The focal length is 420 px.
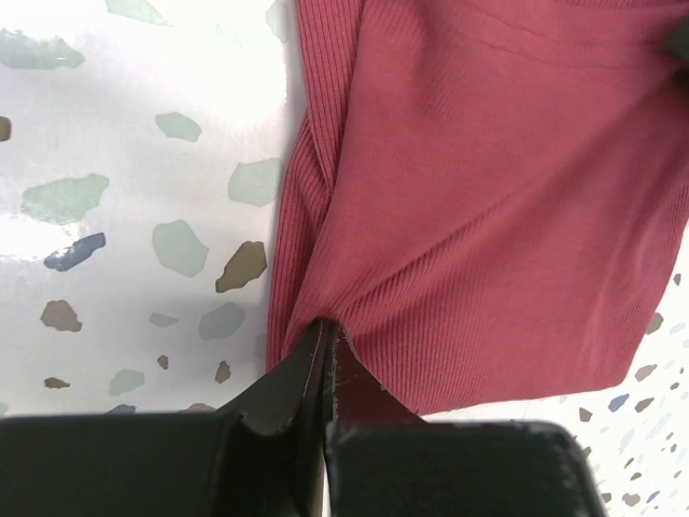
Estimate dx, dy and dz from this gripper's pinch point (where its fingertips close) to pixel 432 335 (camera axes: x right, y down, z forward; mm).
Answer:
(39, 4, 13)

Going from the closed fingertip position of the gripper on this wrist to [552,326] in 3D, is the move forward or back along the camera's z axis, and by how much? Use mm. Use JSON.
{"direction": "forward", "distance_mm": 40}

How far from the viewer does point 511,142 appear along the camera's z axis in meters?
0.15

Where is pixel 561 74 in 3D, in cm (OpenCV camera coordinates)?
(7.5, -6.7, 14.9)

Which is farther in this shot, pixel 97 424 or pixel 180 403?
pixel 180 403

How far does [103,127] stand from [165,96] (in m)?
0.02

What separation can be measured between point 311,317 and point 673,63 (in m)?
0.17

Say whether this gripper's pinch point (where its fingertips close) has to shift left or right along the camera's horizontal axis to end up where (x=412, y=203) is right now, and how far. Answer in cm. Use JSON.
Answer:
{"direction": "right", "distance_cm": 2.9}

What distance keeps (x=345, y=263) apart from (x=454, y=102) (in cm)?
6.3

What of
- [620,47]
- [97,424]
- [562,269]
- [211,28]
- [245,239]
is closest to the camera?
[97,424]

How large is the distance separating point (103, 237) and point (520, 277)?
0.493ft

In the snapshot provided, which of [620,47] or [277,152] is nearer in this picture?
[277,152]

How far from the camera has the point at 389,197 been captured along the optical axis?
0.452 ft

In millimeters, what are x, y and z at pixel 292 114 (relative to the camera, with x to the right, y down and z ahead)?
(-18, -44, 125)

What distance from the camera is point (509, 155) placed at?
150 mm

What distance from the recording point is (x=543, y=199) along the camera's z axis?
0.17 m

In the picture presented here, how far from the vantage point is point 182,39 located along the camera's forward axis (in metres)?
0.11

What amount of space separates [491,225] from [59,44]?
0.14 meters

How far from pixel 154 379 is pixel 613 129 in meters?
0.20

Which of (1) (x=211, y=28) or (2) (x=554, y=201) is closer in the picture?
(1) (x=211, y=28)

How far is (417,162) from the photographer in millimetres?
138

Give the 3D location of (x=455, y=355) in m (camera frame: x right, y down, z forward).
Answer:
(0.042, 0.037, 0.167)

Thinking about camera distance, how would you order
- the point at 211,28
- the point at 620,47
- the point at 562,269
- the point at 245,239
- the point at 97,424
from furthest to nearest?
1. the point at 562,269
2. the point at 620,47
3. the point at 245,239
4. the point at 211,28
5. the point at 97,424

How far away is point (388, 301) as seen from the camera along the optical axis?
15.1 centimetres

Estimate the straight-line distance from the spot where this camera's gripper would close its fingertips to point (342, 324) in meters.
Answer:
0.006

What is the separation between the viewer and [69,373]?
0.406 feet

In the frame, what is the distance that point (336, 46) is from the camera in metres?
0.12
